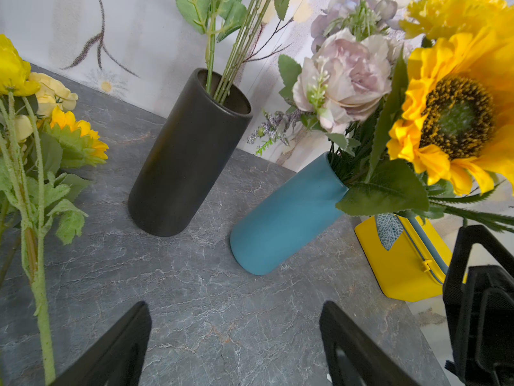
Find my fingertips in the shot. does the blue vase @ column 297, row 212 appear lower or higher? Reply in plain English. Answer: The blue vase @ column 297, row 212 is higher in the shot.
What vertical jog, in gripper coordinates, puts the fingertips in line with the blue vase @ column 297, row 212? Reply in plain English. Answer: The gripper's vertical error to the blue vase @ column 297, row 212, expressed in its own frame, is 2.5 inches down.
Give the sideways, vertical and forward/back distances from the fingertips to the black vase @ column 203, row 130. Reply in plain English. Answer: Expressed in the hand's own frame, the displacement to the black vase @ column 203, row 130 is 1.1 inches to the left, 1.7 inches up and 5.8 inches forward.
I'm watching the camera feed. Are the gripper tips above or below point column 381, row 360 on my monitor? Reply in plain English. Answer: In the photo, the gripper tips are above point column 381, row 360.
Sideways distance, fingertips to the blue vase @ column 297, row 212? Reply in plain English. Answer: Laterally, the blue vase @ column 297, row 212 lies away from the gripper tips by 3.3 inches to the right.
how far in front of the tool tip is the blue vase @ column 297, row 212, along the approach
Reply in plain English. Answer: Moving straight along its axis, the tool tip reaches the level of the blue vase @ column 297, row 212 after 7.0 inches.
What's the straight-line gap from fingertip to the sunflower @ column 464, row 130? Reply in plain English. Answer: Straight-line range from the fingertips to the sunflower @ column 464, row 130: 6.6 inches.
